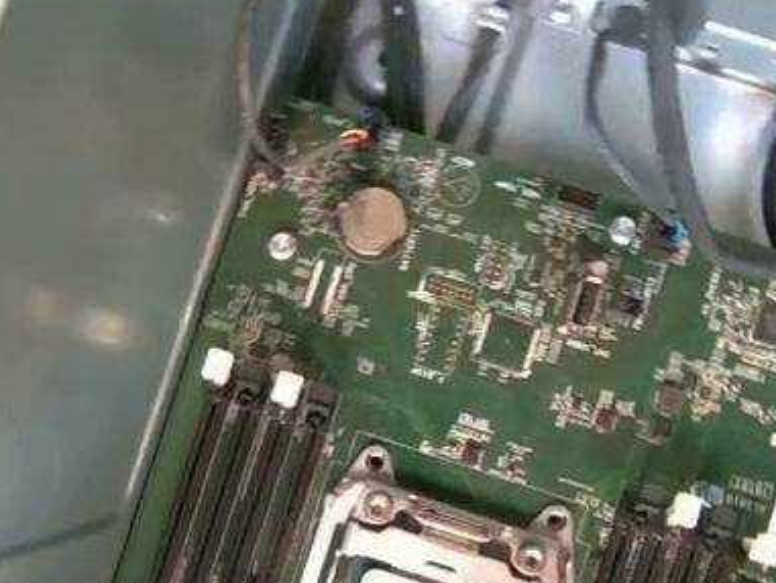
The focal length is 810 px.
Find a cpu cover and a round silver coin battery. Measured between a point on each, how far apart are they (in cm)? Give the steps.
Cpu cover: at (451, 524), depth ≈ 23.2 cm
Round silver coin battery: at (373, 219), depth ≈ 23.5 cm
Difference in the image plane ≈ 9.1 cm
Depth difference = 23.5 - 23.2 = 0.3 cm
Distance = sqrt(difference in the image plane^2 + depth difference^2) = sqrt(9.1^2 + 0.3^2) = 9.1 cm
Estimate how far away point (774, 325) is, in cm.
23.7
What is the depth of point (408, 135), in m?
0.241
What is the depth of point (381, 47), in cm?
25.3
